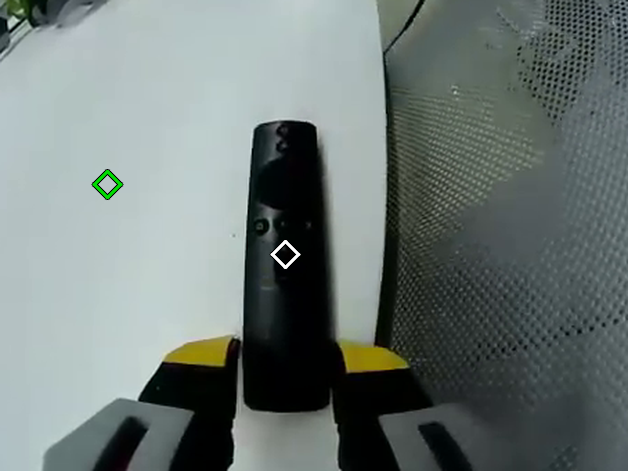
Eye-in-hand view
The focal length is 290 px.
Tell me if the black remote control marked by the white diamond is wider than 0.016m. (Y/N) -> Y
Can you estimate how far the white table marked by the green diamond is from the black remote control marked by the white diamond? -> Somewhere around 0.129m.
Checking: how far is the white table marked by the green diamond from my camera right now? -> It's 0.165m away.
